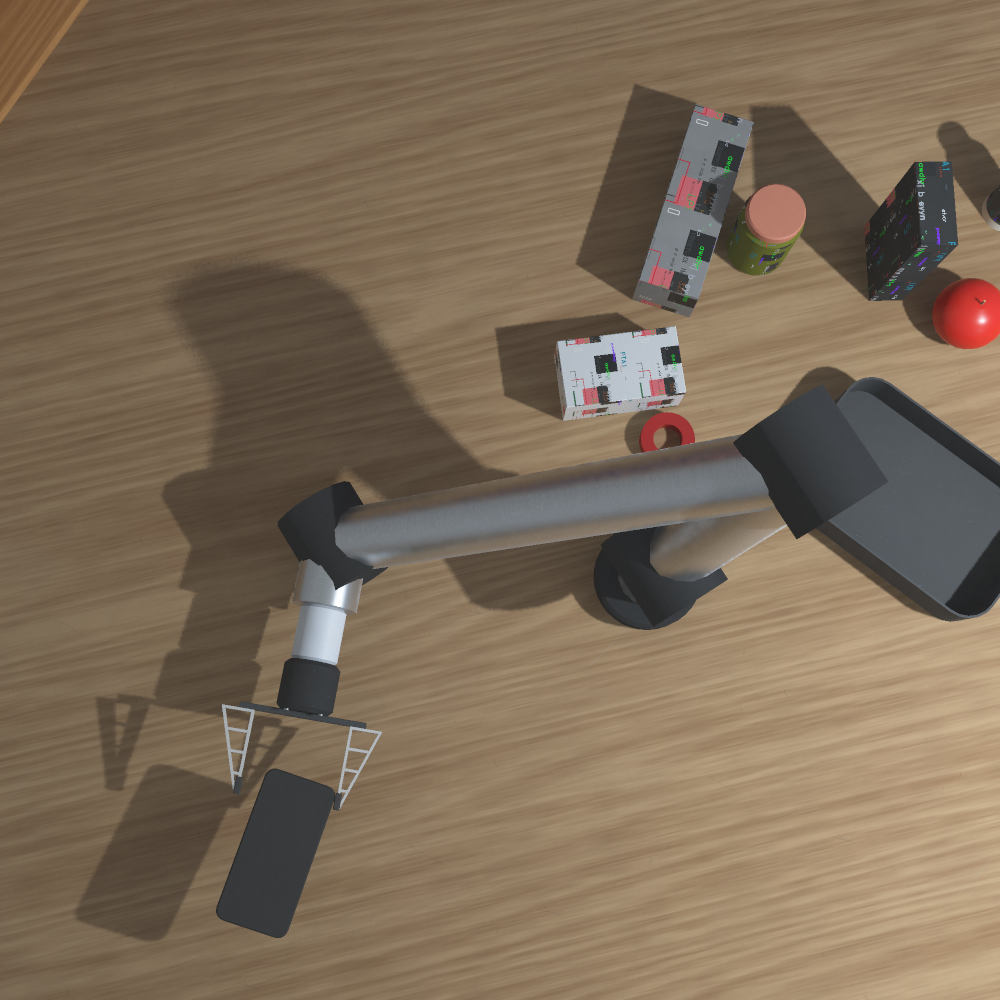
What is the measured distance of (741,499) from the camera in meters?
1.105

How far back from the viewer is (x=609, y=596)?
1.425 metres

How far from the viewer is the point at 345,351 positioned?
59.07 inches

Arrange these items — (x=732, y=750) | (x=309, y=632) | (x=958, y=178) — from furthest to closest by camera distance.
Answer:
(x=958, y=178) > (x=732, y=750) > (x=309, y=632)

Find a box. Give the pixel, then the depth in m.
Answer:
[619, 373], 1.430 m

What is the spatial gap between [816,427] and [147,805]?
0.817m

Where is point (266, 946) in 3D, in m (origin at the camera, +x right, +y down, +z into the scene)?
(-0.244, 0.466, 1.401)

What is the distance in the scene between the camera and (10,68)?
1535 millimetres

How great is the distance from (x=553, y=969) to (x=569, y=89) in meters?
0.977

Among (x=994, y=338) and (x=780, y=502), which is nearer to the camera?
(x=780, y=502)

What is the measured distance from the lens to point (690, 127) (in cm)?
146.9

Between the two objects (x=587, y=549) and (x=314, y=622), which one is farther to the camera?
(x=587, y=549)

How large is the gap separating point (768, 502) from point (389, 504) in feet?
1.309

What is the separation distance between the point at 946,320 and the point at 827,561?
0.955 feet

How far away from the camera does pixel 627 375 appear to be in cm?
143.0

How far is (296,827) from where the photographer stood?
1319 millimetres

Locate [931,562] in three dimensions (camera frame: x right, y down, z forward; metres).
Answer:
(0.471, 0.068, 1.465)

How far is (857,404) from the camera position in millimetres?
1492
